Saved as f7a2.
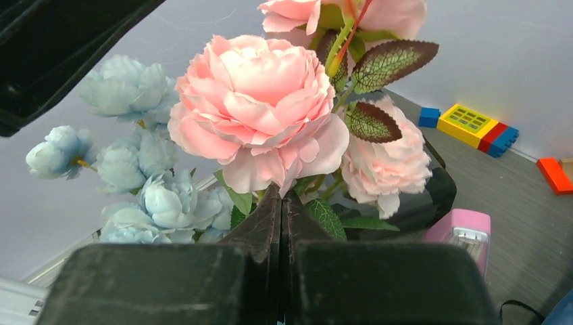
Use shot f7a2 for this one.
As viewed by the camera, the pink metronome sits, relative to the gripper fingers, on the right.
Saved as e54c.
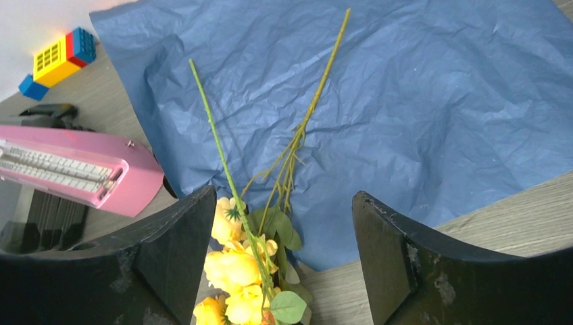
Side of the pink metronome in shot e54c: left.
